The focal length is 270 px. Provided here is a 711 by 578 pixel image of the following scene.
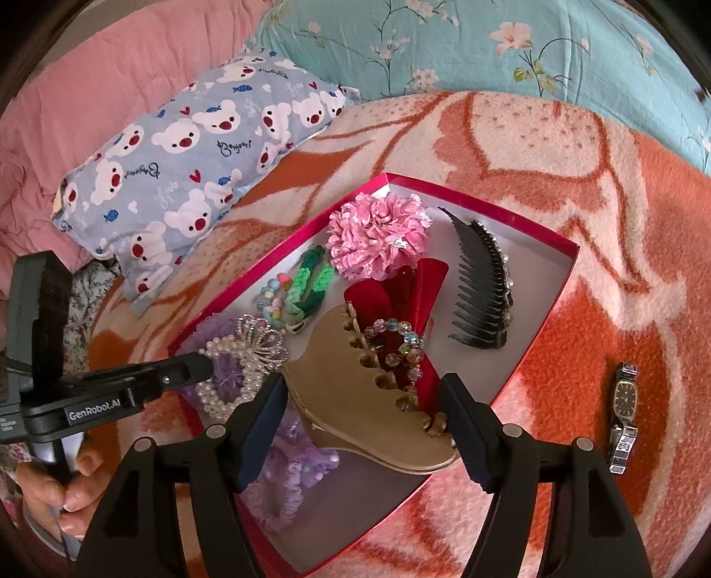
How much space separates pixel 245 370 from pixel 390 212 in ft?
0.533

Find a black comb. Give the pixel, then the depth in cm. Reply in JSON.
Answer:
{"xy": [485, 289], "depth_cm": 16.7}

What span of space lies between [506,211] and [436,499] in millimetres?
211

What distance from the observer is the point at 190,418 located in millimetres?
155

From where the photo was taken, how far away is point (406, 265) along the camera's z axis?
0.192 metres

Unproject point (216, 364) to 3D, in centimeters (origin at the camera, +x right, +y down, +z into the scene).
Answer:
(-10.3, 4.2, 17.3)

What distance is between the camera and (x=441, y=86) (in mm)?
326

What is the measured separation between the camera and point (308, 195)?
33.6 cm

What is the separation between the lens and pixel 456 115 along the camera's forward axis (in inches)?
12.25

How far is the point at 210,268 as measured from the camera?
0.997ft

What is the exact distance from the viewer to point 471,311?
16.5cm

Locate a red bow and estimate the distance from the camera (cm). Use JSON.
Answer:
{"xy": [413, 285], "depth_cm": 17.4}

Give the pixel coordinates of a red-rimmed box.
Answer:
(569,260)

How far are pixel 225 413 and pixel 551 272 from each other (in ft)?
0.856

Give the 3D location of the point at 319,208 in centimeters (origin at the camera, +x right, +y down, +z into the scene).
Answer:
(-4.9, -11.5, 30.9)

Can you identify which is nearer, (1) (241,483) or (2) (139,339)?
(1) (241,483)

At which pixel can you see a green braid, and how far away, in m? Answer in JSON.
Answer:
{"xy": [311, 285], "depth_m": 0.220}

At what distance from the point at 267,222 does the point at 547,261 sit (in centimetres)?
31.3

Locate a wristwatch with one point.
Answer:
(625, 414)

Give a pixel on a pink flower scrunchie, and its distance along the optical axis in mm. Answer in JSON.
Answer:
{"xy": [378, 236], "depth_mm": 202}

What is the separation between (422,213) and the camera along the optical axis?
0.202 m

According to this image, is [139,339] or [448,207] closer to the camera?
[448,207]

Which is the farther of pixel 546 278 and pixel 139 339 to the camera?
pixel 139 339
